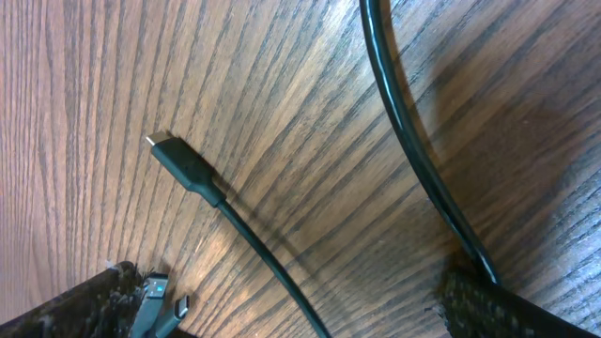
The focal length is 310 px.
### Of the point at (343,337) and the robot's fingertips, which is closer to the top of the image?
the robot's fingertips

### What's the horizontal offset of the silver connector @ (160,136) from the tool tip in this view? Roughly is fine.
6 centimetres left

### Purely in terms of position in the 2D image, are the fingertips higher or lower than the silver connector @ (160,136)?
lower

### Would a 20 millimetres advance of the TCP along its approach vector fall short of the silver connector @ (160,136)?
yes

